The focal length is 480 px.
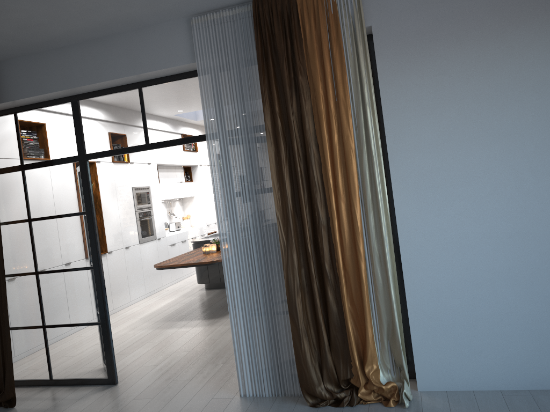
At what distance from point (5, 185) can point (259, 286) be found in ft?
9.12

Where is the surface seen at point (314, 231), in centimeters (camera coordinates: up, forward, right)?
(-28, 355, 29)

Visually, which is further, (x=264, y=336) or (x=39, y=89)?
(x=39, y=89)

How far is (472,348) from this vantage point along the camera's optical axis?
3.39 m

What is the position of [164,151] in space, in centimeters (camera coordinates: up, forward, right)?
(86, 966, -225)

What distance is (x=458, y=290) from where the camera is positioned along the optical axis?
11.1ft

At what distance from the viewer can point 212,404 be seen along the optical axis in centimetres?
372

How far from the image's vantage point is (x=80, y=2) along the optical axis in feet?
10.9

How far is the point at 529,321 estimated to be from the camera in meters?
3.28

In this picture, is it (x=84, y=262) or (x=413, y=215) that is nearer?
(x=413, y=215)

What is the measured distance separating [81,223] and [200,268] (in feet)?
13.0

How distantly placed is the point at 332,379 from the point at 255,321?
72cm

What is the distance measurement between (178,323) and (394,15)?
4684mm

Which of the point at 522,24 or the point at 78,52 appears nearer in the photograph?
the point at 522,24

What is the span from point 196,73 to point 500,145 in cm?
246

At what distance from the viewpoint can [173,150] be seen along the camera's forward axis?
1004 centimetres

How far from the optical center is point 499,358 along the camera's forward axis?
334cm

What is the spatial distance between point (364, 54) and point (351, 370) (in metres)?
2.30

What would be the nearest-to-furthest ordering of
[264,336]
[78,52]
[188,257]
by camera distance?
[264,336] → [78,52] → [188,257]

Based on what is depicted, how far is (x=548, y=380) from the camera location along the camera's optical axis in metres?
3.27

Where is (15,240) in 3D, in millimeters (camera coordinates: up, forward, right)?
(-458, 4632, -2521)

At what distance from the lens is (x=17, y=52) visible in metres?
4.14

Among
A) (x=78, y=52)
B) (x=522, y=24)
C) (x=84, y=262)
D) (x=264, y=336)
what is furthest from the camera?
(x=84, y=262)
